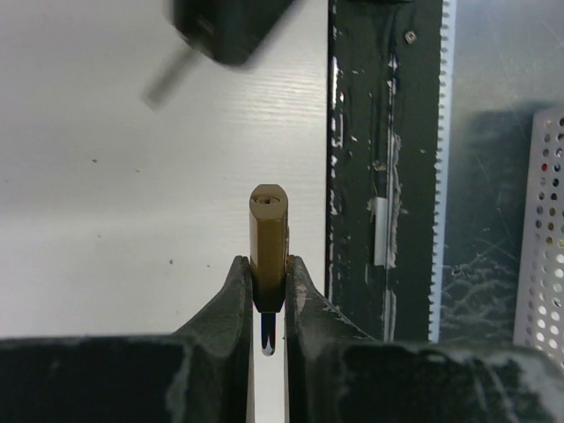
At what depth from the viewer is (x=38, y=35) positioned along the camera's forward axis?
29.8 cm

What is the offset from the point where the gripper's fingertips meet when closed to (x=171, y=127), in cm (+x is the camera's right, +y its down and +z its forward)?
(-9.2, -9.2, 18.1)

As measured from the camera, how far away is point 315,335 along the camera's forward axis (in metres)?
0.075

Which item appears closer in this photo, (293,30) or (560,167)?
(293,30)

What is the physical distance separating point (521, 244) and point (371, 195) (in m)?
0.193

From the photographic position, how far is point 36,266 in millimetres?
320

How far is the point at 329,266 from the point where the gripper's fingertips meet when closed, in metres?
0.240

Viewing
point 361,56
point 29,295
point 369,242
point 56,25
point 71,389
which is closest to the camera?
point 71,389

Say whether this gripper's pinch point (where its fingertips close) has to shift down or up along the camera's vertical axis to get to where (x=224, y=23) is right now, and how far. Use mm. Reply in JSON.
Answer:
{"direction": "up", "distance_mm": 47}

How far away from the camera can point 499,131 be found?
1.325ft

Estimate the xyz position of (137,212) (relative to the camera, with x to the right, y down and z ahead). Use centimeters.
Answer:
(-12.8, 0.1, 33.3)

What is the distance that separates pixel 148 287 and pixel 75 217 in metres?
0.088

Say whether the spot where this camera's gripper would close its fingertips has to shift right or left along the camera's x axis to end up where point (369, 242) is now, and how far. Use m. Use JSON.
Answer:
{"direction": "right", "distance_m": 0.092}

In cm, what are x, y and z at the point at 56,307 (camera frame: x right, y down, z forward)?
(-19.7, 8.4, 32.8)

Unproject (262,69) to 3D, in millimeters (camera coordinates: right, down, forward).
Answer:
(-18, -128, 341)

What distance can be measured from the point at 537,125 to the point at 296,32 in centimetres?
27.3

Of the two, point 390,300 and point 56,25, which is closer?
point 56,25

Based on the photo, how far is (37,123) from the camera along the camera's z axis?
306mm

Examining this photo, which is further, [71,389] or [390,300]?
[390,300]

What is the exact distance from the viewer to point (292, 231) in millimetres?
367

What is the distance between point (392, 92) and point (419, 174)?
0.280 feet

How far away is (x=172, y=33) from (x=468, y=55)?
28.8 cm

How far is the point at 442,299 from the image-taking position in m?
0.413

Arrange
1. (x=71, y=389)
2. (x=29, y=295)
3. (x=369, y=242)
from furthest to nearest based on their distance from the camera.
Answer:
(x=369, y=242) > (x=29, y=295) > (x=71, y=389)

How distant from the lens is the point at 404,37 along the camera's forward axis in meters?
0.363

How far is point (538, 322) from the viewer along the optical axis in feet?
1.323

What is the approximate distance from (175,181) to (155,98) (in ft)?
0.241
